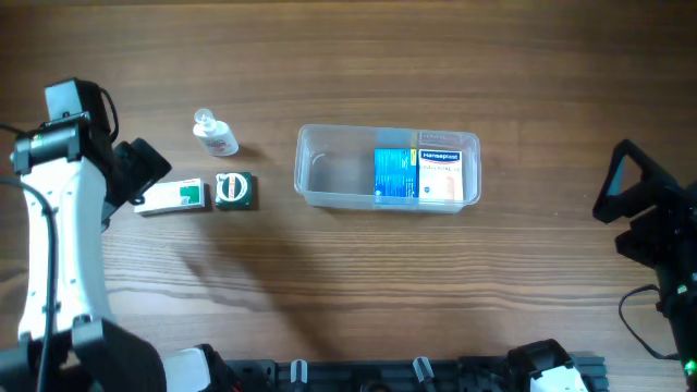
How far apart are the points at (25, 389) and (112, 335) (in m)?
0.08
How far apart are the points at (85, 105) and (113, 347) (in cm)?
31.8
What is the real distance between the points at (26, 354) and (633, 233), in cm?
49.3
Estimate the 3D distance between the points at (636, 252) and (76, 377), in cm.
49.4
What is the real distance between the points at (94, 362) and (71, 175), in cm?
18.2
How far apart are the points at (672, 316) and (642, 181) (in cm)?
10.5
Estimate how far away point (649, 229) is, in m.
0.39
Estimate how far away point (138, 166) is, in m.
0.69
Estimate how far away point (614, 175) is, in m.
0.44
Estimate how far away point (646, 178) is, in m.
0.39
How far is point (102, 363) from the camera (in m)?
0.40
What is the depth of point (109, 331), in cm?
39.9
